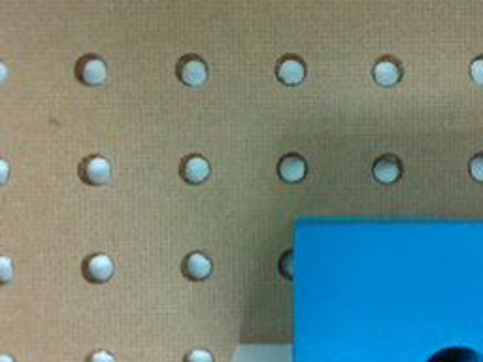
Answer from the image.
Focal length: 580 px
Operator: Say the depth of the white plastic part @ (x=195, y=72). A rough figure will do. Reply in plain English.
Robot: I'd estimate 15 centimetres.
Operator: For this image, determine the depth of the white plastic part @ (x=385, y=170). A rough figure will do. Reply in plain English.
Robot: The depth is 15 centimetres.
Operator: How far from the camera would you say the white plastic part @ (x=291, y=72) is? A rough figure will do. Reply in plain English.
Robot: 15 centimetres or so.
